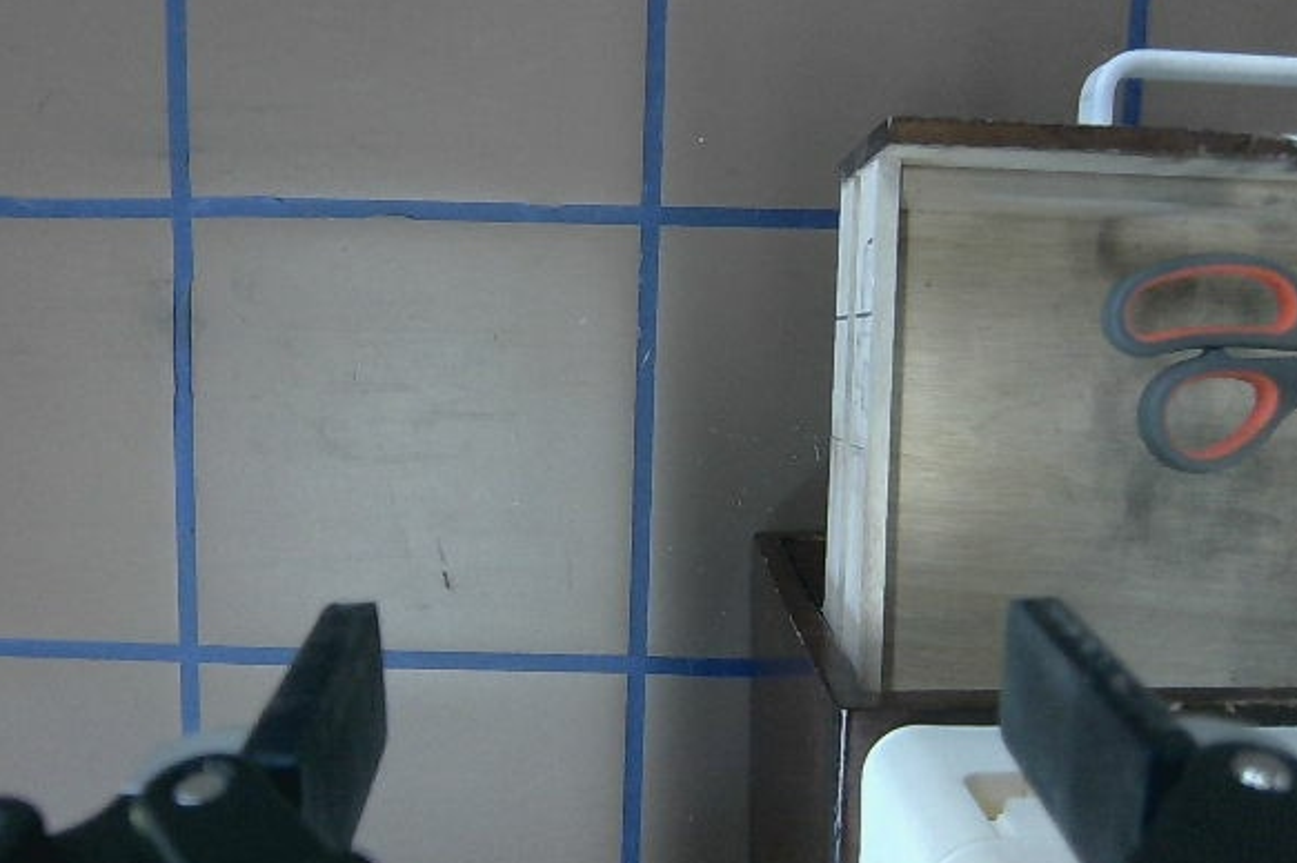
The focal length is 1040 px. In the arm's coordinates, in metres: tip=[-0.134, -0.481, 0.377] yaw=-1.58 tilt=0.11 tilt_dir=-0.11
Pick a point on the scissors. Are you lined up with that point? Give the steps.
Scissors: at (1280, 379)
Where the gripper would land: (650, 366)
Error right in the picture ~ 0.249 m
Error up in the picture ~ 0.003 m
Picture right, in the arm's axes = (cos(yaw), sin(yaw)) = (cos(-1.58), sin(-1.58)) = (-0.009, -1.000)
Picture up, in the arm's axes = (-sin(yaw), cos(yaw)) = (1.000, -0.009)
Move = error right * picture right + error up * picture up = 0.249 * (-0.009, -1.000) + 0.003 * (1.000, -0.009) = (0.001, -0.249) m
New position = tip + move = (-0.134, -0.481) + (0.001, -0.249) = (-0.133, -0.730) m
Length of the move = sqrt(0.001**2 + (-0.249)**2) = 0.249 m
Lined up (within 0.02 m)? 0.249 >= 0.02, so no
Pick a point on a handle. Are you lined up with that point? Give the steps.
Handle: at (1137, 285)
Where the gripper would land: (650, 366)
Error right in the picture ~ 0.193 m
Error up in the picture ~ 0.042 m
Picture right, in the arm's axes = (cos(yaw), sin(yaw)) = (cos(-1.58), sin(-1.58)) = (-0.009, -1.000)
Picture up, in the arm's axes = (-sin(yaw), cos(yaw)) = (1.000, -0.009)
Move = error right * picture right + error up * picture up = 0.193 * (-0.009, -1.000) + 0.042 * (1.000, -0.009) = (0.040, -0.193) m
New position = tip + move = (-0.134, -0.481) + (0.040, -0.193) = (-0.094, -0.674) m
Length of the move = sqrt(0.040**2 + (-0.193)**2) = 0.197 m
Lined up (within 0.02 m)? 0.197 >= 0.02, so no
